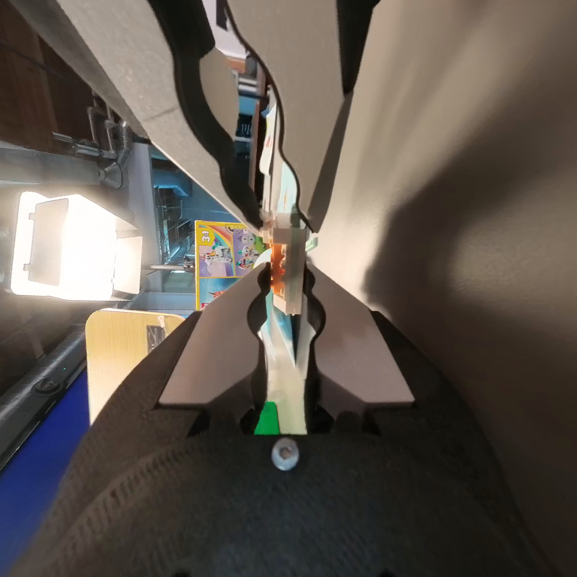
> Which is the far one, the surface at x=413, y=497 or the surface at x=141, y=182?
the surface at x=141, y=182
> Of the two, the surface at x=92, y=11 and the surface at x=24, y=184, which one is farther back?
the surface at x=24, y=184
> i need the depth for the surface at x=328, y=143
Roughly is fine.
about 8 cm
